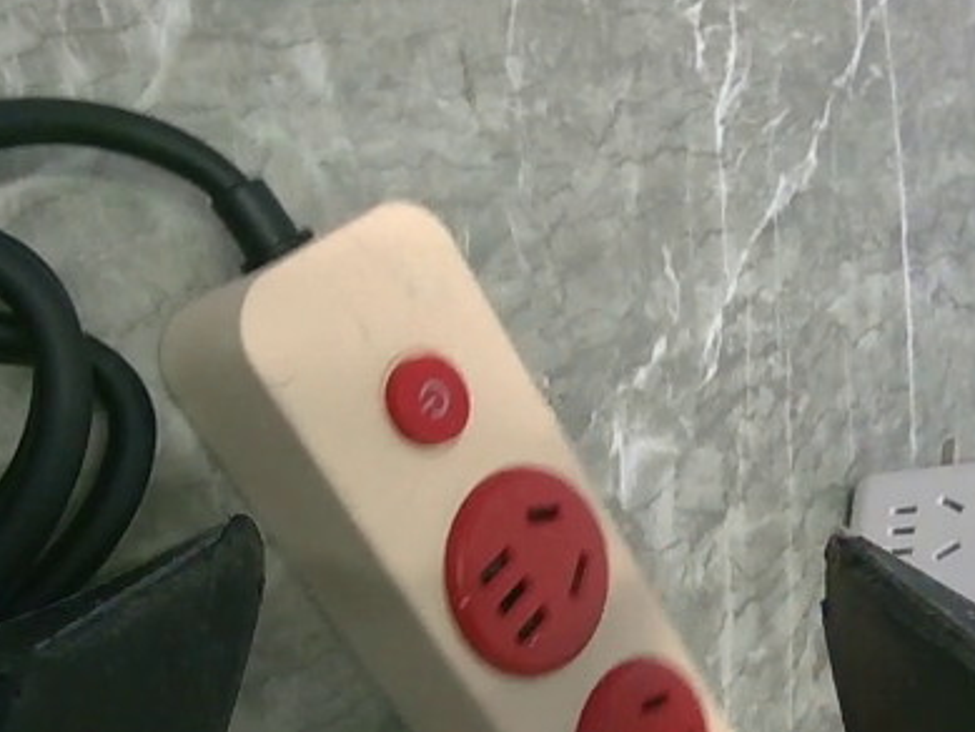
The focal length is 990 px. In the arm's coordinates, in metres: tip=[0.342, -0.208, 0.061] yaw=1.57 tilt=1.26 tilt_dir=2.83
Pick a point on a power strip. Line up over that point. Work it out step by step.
Power strip: at (357, 384)
Where the gripper would land: (484, 558)
Error right in the picture ≈ -0.025 m
Error up in the picture ≈ 0.024 m
Picture right, in the arm's axes = (cos(yaw), sin(yaw)) = (cos(1.57), sin(1.57)) = (0.001, 1.000)
Picture up, in the arm's axes = (-sin(yaw), cos(yaw)) = (-1.000, 0.001)
Move = error right × picture right + error up × picture up = -0.025 × (0.001, 1.000) + 0.024 × (-1.000, 0.001) = (-0.024, -0.025) m
New position = tip + move = (0.342, -0.208) + (-0.024, -0.025) = (0.318, -0.233) m
Length of the move = √((-0.024)² + (-0.025)²) = 0.035 m
Lined up before the move (within 0.02 m)? 0.035 ≥ 0.02, so no
